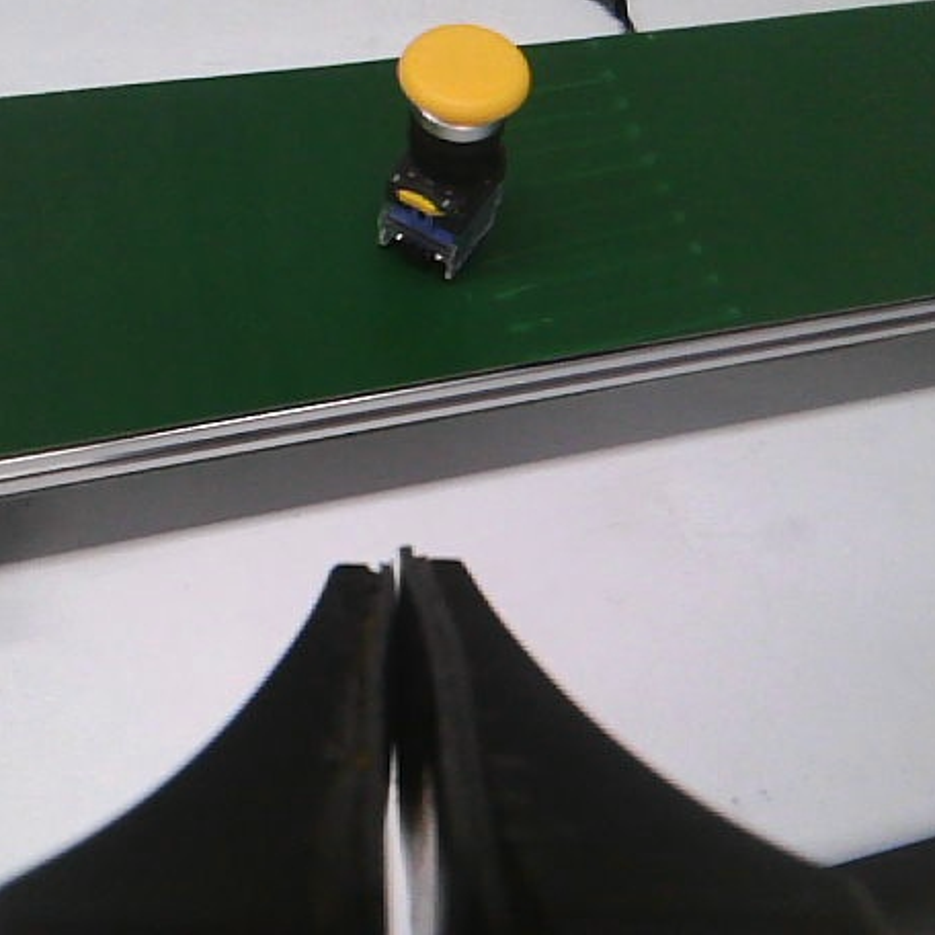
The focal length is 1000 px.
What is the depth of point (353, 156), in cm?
37.0
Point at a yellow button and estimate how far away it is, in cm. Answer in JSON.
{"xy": [464, 74], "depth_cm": 28.8}
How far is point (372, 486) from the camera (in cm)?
38.0
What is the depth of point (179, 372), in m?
0.316
